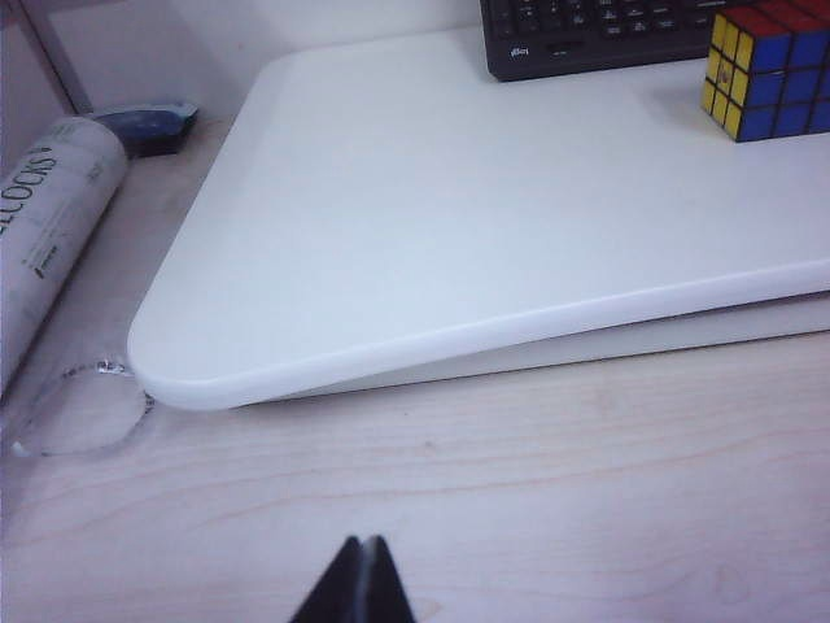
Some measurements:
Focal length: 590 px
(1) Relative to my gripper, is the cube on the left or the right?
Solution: right
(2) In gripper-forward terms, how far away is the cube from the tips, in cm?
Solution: 27.6
